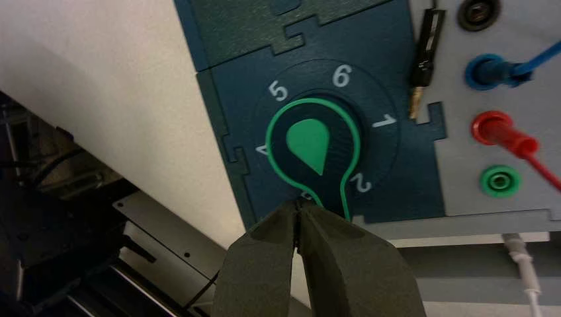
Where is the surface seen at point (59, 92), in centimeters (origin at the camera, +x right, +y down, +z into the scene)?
(-25.7, -7.5, 32.6)

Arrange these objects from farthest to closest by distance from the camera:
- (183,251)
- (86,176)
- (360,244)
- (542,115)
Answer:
(86,176) > (183,251) > (542,115) > (360,244)

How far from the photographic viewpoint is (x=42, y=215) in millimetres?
344

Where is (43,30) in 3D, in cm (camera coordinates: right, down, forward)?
(-26.1, -14.0, 30.9)

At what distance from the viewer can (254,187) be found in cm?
16.2

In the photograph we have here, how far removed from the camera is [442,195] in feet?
0.422

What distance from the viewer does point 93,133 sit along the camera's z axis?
32.4 cm

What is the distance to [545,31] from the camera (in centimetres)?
10.2

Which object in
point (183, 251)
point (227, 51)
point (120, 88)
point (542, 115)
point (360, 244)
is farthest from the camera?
point (183, 251)

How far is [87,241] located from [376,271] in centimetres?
36.3

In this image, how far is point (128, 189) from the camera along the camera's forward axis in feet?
1.650

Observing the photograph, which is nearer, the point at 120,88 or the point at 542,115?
the point at 542,115

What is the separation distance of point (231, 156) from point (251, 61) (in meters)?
0.054

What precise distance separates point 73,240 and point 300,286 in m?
0.271

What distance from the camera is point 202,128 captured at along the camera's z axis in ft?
0.886

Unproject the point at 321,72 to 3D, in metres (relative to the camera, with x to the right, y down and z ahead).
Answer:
(0.020, -0.040, 0.133)

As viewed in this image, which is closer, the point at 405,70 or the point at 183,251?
the point at 405,70

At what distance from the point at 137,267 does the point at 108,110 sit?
0.213 metres

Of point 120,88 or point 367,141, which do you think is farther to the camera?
point 120,88

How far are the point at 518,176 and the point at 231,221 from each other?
23.4cm

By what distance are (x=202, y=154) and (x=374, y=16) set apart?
20.5cm

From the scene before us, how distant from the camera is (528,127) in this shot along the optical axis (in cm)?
11.0

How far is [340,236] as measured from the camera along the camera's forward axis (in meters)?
0.091
